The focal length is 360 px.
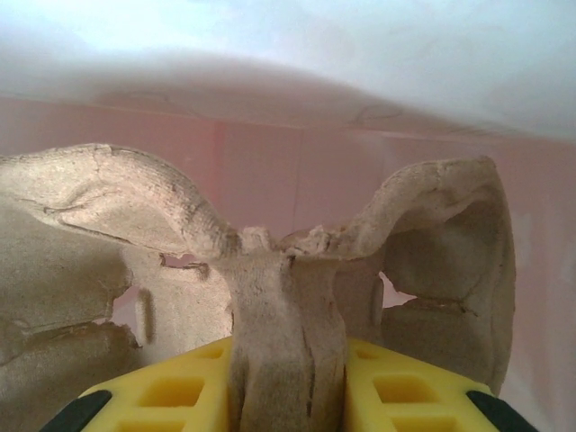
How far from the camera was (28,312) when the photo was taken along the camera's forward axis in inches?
4.49

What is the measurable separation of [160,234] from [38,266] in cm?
4.7

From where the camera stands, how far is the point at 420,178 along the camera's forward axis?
7.3 cm

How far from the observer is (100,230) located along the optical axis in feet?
0.303

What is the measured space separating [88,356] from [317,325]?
95 millimetres

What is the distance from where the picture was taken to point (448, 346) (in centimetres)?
11.7

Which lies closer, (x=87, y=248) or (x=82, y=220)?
(x=82, y=220)

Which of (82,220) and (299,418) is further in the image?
(82,220)

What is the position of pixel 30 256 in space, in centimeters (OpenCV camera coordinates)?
(-8.0, 1.1, 10.9)

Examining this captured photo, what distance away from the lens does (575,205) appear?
0.690 ft

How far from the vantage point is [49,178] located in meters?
0.074

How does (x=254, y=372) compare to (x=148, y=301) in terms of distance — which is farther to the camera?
(x=148, y=301)

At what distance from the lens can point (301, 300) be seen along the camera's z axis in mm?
72

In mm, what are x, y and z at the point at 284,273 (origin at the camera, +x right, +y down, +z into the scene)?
(-1, 11, 72)

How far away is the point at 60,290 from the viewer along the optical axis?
11.8 cm

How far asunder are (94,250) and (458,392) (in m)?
0.109

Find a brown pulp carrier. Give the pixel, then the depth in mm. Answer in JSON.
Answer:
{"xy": [135, 206], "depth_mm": 84}

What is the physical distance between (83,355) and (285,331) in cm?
9.1
